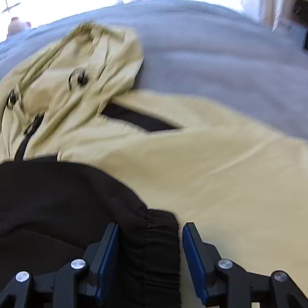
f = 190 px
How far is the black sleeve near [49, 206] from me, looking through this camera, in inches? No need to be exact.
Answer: Somewhere near 5 in.
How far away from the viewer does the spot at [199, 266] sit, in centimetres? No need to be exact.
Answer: The depth is 7 cm.
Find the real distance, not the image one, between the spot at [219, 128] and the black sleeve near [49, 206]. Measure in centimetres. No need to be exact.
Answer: They're about 17 cm apart.
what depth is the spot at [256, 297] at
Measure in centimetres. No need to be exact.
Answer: Maybe 5 cm.
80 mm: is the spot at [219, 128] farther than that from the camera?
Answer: Yes
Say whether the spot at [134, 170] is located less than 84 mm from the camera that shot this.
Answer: No
